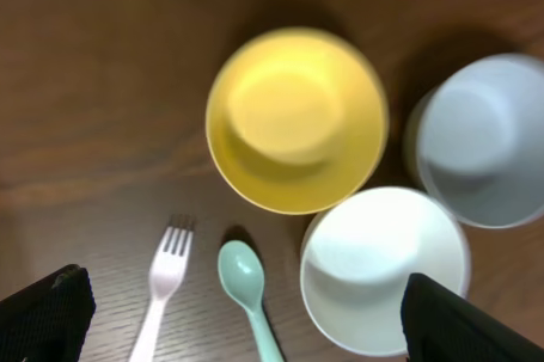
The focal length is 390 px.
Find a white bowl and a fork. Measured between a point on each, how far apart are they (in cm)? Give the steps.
White bowl: at (386, 237), depth ≈ 31.5 cm
Fork: at (171, 255), depth ≈ 29.8 cm
Gap in the image plane ≈ 17.2 cm
Depth gap = 31.5 - 29.8 = 1.7 cm
Distance = sqrt(gap in the image plane^2 + depth gap^2) = sqrt(17.2^2 + 1.7^2) = 17.3 cm
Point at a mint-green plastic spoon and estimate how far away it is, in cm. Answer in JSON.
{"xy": [240, 270], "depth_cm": 29.9}
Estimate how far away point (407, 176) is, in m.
0.316
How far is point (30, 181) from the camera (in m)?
0.288
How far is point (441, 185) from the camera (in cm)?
31.6
